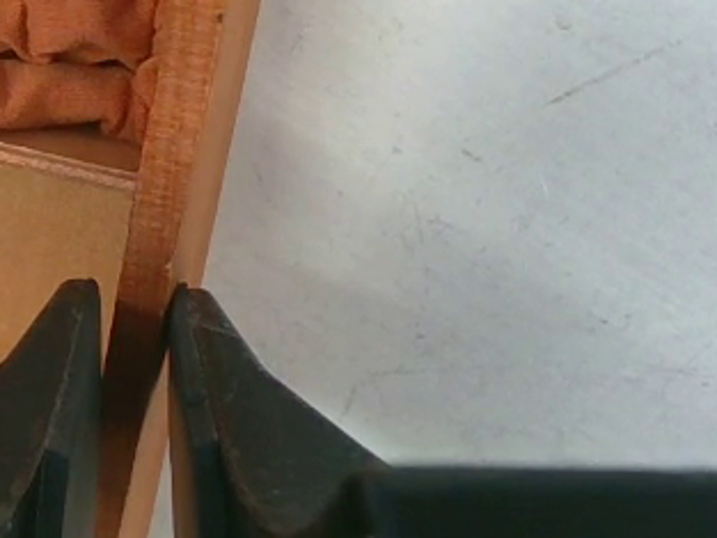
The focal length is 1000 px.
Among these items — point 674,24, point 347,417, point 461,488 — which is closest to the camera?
point 461,488

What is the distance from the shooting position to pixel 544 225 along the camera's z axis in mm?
178

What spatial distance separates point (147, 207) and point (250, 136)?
0.052 m

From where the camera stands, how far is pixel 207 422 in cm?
9.2

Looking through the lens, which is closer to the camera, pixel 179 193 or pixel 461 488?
pixel 461 488

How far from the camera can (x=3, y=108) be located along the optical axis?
12.7 centimetres

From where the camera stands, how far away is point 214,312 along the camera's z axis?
129 mm

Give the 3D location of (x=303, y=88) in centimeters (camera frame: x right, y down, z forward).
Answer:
(-1.0, -3.1, 17.0)

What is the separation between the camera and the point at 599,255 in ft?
0.589

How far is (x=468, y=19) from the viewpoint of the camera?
0.167m

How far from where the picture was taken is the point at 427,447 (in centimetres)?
19.2

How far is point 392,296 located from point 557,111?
0.042 meters

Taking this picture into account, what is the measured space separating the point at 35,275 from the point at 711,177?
117 mm

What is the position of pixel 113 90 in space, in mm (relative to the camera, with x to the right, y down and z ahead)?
(-34, -24, 132)

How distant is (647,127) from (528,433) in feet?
0.190

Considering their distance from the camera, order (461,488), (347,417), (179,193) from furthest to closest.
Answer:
(347,417)
(179,193)
(461,488)

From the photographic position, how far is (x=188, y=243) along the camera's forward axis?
141mm

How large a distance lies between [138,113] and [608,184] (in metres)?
0.082

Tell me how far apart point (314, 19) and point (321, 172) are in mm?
27

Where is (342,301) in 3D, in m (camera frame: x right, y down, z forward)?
(-0.004, 0.006, 0.183)

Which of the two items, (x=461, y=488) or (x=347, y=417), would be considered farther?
(x=347, y=417)

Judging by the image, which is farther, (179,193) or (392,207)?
(392,207)

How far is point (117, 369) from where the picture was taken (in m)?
0.130
